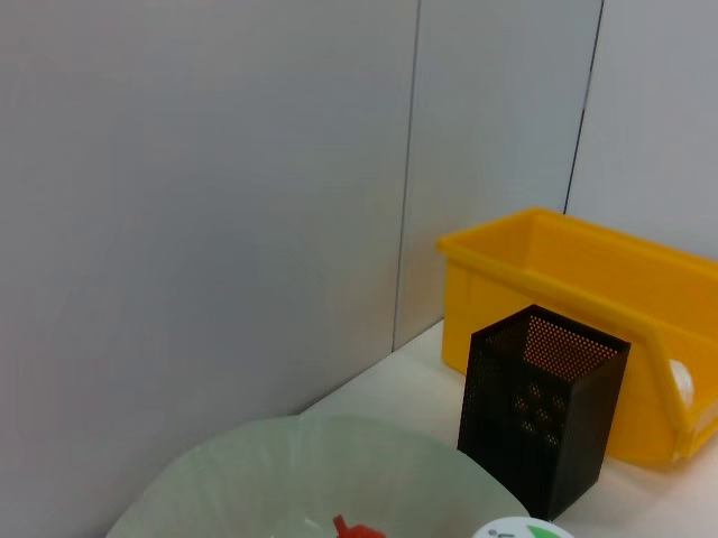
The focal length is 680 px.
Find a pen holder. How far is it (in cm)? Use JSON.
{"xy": [541, 409], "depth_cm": 40.5}
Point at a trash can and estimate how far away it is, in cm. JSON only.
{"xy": [583, 281], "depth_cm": 60.1}
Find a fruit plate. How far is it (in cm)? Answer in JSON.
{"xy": [226, 472], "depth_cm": 40.3}
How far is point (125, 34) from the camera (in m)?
0.319
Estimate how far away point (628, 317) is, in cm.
43.9
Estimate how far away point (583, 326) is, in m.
0.447
